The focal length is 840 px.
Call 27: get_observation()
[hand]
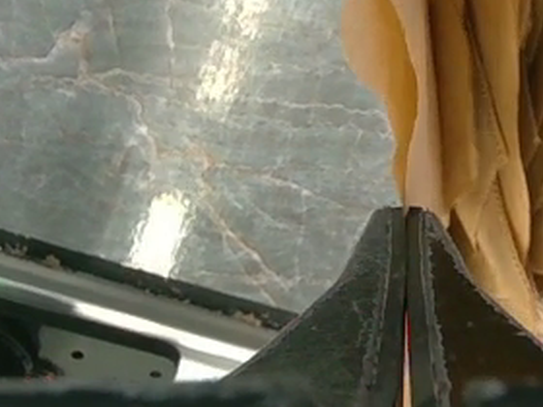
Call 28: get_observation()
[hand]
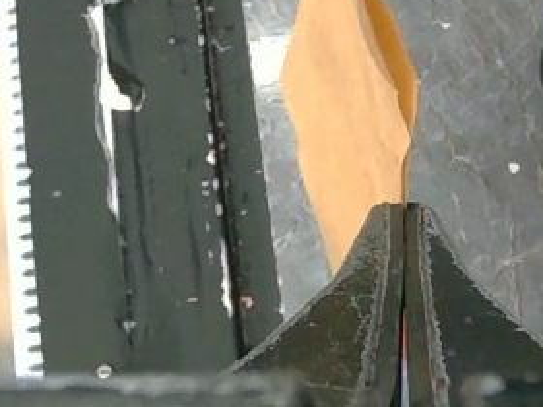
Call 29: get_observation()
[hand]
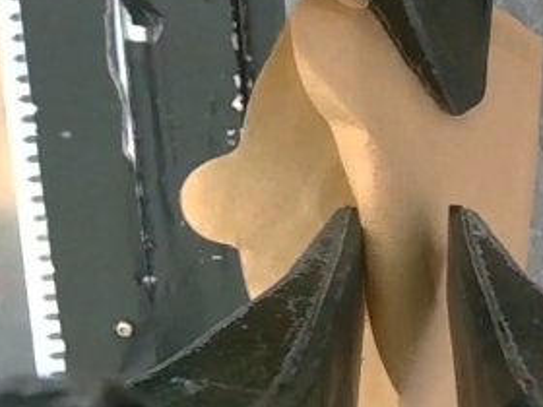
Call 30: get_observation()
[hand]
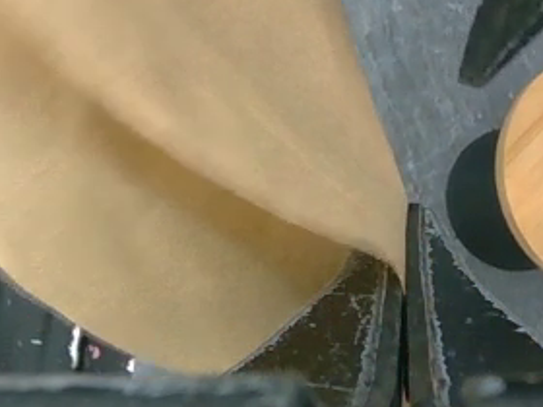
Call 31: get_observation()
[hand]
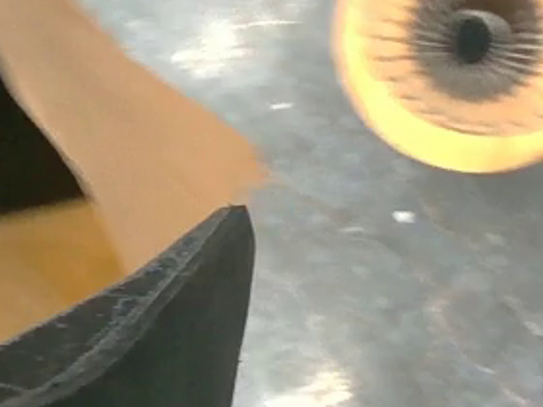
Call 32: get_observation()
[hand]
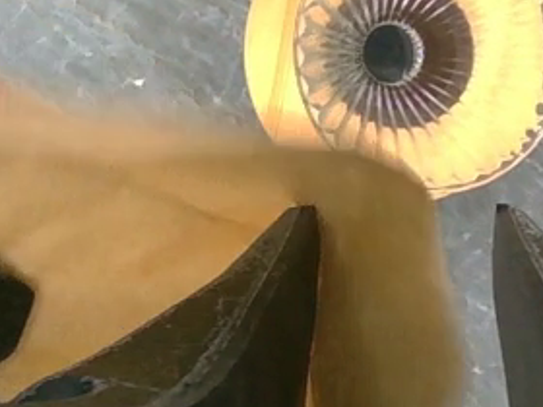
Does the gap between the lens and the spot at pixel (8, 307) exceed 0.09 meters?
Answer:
yes
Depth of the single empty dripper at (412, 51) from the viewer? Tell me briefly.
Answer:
The single empty dripper at (412, 51) sits about 0.340 meters away.
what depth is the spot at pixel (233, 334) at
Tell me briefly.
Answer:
The spot at pixel (233, 334) sits about 0.093 meters away.
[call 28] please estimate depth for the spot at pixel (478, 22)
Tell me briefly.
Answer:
Its depth is about 0.506 meters.
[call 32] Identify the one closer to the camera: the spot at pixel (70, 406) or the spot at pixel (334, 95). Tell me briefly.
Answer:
The spot at pixel (70, 406), by the look of it.
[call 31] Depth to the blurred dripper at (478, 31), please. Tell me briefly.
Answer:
About 0.348 meters from the camera.
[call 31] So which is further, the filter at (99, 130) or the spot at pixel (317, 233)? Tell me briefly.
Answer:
The farther one is the spot at pixel (317, 233).
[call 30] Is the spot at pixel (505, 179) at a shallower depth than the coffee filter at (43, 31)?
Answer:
no
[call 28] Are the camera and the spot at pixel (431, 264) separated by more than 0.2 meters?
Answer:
no
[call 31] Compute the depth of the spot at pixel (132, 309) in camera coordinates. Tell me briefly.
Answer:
It's about 0.103 meters away.
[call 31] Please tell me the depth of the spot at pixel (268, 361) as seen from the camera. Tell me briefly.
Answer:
The depth is 0.509 meters.
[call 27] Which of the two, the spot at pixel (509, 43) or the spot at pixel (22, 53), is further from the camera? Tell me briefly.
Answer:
The spot at pixel (22, 53) sits farther back.
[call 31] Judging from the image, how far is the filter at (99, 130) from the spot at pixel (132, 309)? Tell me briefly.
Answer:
They're about 0.112 meters apart.
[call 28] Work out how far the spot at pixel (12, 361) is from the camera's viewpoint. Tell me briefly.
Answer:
Roughly 0.525 meters from the viewpoint.
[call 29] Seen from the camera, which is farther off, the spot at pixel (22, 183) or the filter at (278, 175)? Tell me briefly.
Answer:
That's the spot at pixel (22, 183).
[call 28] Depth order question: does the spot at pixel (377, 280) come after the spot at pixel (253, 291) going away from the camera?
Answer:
no
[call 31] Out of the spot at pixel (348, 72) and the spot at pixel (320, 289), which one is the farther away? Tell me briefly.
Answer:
The spot at pixel (320, 289) is more distant.
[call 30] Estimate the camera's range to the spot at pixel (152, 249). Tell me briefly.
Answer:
Approximately 0.117 meters.
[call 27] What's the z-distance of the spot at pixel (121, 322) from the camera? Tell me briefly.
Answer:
The spot at pixel (121, 322) sits about 0.445 meters away.
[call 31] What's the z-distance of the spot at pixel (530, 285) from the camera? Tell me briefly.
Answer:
0.483 meters.
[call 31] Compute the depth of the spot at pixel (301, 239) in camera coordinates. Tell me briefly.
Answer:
I'd say 0.505 meters.
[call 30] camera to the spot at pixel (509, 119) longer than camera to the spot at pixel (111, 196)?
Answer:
yes
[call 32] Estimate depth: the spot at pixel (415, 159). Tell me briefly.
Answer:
Maybe 0.326 meters.
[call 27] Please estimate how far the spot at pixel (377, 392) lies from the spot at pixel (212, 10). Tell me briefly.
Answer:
It's about 0.286 meters.
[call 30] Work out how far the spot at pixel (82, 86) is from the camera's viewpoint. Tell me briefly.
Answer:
That's 0.107 meters.
